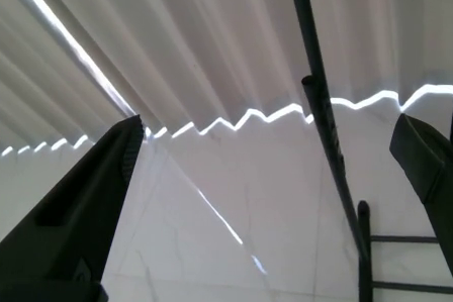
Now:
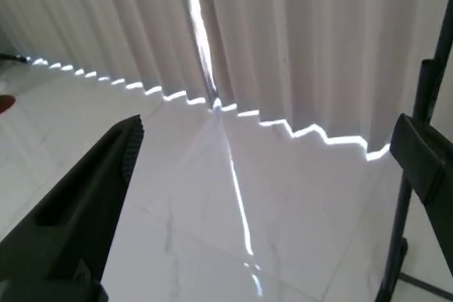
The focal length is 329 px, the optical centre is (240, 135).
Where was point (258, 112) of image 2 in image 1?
[192, 124]
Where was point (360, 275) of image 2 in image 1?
[339, 251]
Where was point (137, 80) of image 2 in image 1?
[58, 137]
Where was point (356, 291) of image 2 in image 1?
[339, 269]
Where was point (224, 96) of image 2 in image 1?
[151, 124]
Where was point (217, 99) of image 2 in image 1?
[147, 128]
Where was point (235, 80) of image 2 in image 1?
[153, 106]
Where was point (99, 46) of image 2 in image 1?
[1, 120]
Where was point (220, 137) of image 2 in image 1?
[164, 166]
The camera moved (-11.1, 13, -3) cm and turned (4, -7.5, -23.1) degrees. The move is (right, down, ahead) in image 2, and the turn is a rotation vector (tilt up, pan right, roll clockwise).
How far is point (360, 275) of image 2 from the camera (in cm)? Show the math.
Same point in image 1: (339, 251)
Lens distortion: small
Corrected for the turn = (339, 251) rotated by (-4, 7.5, 23.1) degrees = (328, 323)
Shift in y = 323 − 275 = 48 px
Pixels from centre = 323 − 135 = 188 px
Depth = (focal length × move down − pixels from centre × move ahead) ÷ shift = (329 × 13 − 188 × (-3)) ÷ 48 = (4277 − (-564)) ÷ 48 = 4841 ÷ 48 = 100.9 cm
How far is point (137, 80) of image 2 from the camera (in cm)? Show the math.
Same point in image 1: (58, 137)
Lens distortion: small
Corrected for the turn = (58, 137) rotated by (-4, 7.5, 23.1) degrees = (119, 100)
Shift in y = 100 − 80 = 20 px
Pixels from centre = 100 − 135 = -35 px
Depth = (focal length × move down − pixels from centre × move ahead) ÷ shift = (329 × 13 − (-35) × (-3)) ÷ 20 = (4277 − 105) ÷ 20 = 4172 ÷ 20 = 208.6 cm
